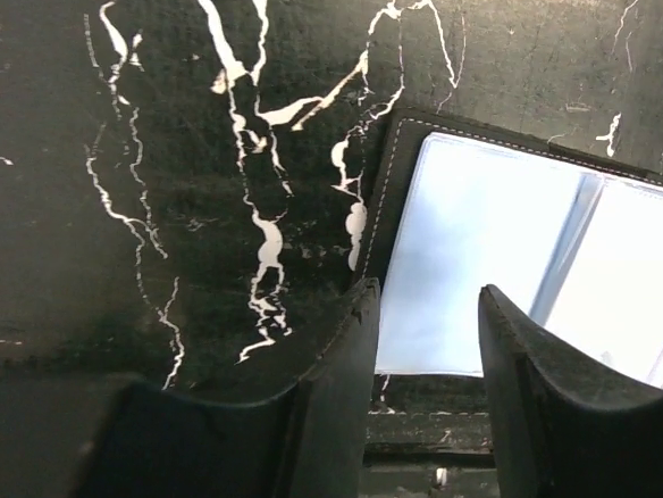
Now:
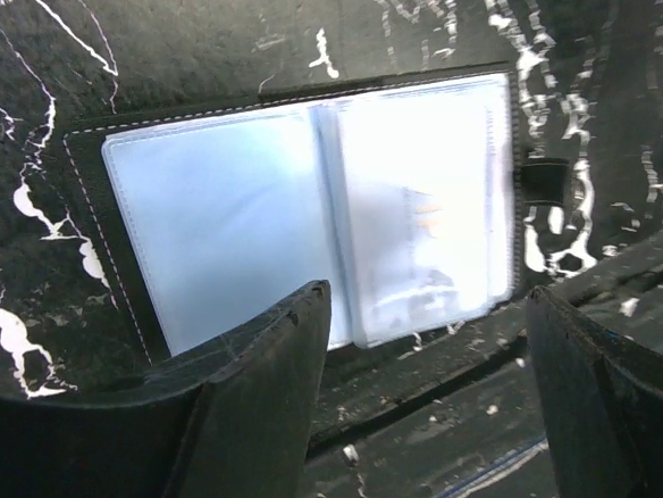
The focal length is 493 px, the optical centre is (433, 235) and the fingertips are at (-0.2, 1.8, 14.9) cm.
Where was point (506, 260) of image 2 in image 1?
out of view
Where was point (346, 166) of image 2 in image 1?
[584, 231]
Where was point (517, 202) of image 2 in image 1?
out of view
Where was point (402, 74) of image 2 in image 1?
out of view
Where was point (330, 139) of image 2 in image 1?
[583, 204]
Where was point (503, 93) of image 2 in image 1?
out of view
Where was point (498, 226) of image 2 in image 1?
out of view
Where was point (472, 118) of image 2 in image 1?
out of view
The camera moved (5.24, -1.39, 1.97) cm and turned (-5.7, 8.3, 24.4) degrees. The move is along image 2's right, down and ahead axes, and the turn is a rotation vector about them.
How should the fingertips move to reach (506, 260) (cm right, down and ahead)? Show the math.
Same point in image 1: out of view, so can't triangulate
Depth by eye ≈ 21.3 cm
Right of the camera = (x − centre x) × depth / focal length = (506 − 433) × 21.3 / 493 = 3.2 cm
Down from the camera = (y − centre y) × depth / focal length = (260 − 235) × 21.3 / 493 = 1.1 cm
Offset = (right, down, depth) − fingertips = (3.2, 1.1, 21.3) − (-0.2, 1.8, 14.9) = (3.4, -0.7, 6.4) cm
Between the fingers? no
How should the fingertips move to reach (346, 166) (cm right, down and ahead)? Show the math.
Same point in image 1: (584, 231)
Lens distortion: small
Without the rotation = (584, 231) rotated by (5.7, -8.3, -24.4) degrees = (487, 138)
Parallax in x = 487 − 346 = 141 px
Pixels from centre = 487 − 433 = 54 px
Depth = (focal length × move right − pixels from centre × move ahead) / parallax = (493 × 5.24 − 54 × 1.97) / 141 = (2583.32 − 106.38) / 141 = 2476.94 / 141 = 17.6 cm
Right of the camera = (x − centre x) × depth / focal length = (346 − 433) × 17.6 / 493 = -3.1 cm
Down from the camera = (y − centre y) × depth / focal length = (166 − 235) × 17.6 / 493 = -2.5 cm
Offset = (right, down, depth) − fingertips = (-3.1, -2.5, 17.6) − (-0.2, 1.8, 14.9) = (-2.9, -4.3, 2.7) cm
Between the fingers? no
